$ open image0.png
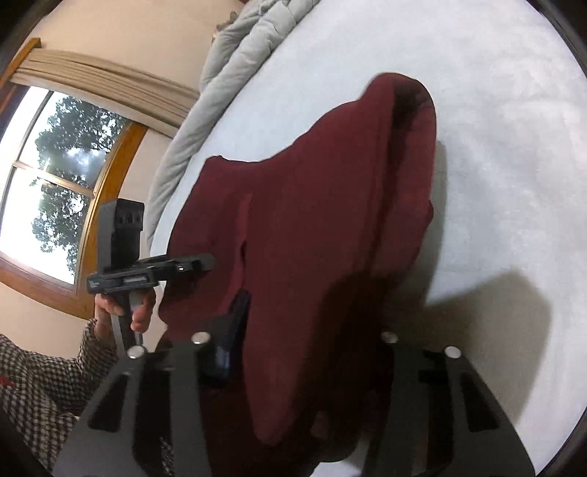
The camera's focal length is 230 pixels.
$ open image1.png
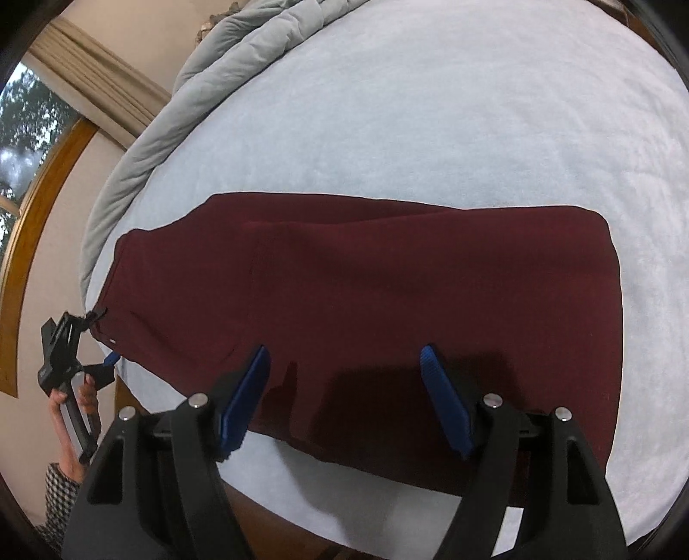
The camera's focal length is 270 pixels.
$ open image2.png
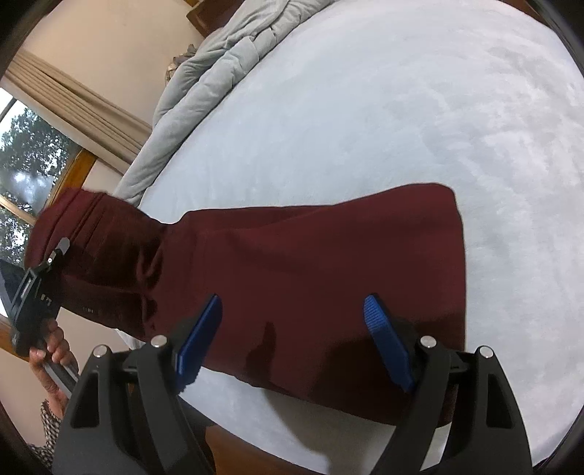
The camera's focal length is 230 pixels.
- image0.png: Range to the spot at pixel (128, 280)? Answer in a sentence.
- In camera coordinates, the spot at pixel (128, 280) has a depth of 0.174 m.
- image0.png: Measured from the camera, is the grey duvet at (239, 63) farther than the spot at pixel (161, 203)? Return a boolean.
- False
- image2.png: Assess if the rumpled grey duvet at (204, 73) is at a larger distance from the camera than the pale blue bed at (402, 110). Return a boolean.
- True
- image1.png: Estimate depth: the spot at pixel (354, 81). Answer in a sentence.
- As far as I can tell, the spot at pixel (354, 81) is 0.295 m from the camera.
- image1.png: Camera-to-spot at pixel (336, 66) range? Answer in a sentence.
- The distance between the lens and the spot at pixel (336, 66) is 0.345 m.
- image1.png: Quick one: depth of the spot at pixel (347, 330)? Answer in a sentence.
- The camera sees the spot at pixel (347, 330) at a depth of 0.153 m.
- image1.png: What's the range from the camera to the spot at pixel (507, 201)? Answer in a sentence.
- The camera sees the spot at pixel (507, 201) at a depth of 0.148 m.
